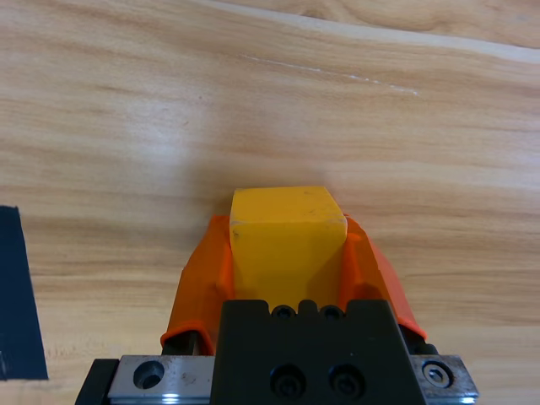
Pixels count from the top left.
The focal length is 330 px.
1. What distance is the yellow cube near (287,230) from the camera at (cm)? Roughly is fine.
12 centimeters
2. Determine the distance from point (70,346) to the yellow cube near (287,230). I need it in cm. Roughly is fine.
14 centimeters
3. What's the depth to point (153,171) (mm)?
142 millimeters
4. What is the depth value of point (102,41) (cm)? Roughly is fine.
12 centimeters
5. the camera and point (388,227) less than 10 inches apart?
Yes
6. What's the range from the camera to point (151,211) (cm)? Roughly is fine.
15 centimeters
